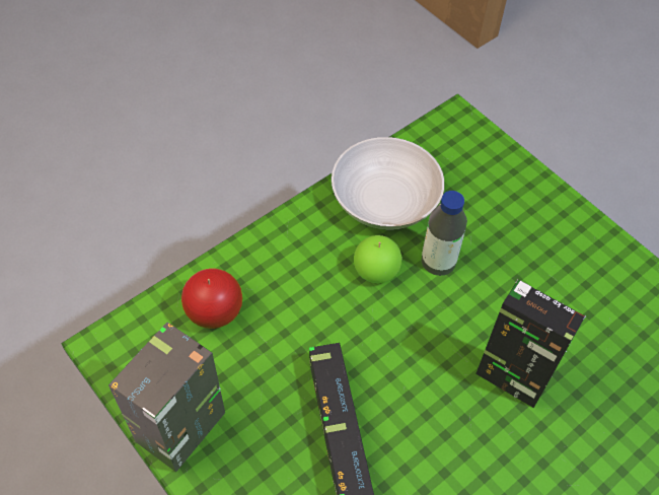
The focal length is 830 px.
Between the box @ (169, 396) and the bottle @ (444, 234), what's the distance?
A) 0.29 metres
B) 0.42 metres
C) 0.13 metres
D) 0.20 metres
B)
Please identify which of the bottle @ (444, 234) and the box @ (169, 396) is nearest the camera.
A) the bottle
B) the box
B)
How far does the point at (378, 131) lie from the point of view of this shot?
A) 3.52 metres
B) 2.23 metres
B)
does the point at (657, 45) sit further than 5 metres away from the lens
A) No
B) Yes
A)
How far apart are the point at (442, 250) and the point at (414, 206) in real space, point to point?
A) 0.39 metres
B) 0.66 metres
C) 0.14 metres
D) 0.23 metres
C)
